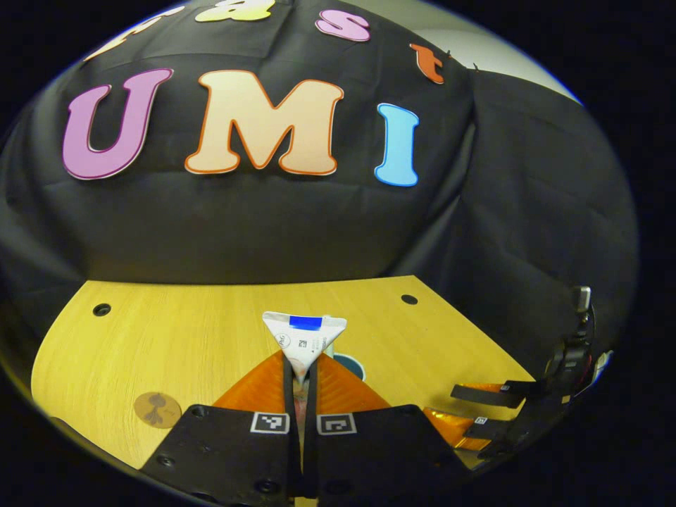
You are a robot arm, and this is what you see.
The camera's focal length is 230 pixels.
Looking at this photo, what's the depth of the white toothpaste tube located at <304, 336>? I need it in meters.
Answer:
0.125 m
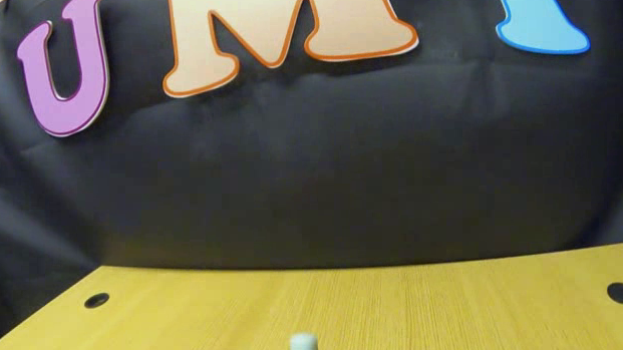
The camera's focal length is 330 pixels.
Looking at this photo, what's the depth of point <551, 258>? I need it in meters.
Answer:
0.374 m
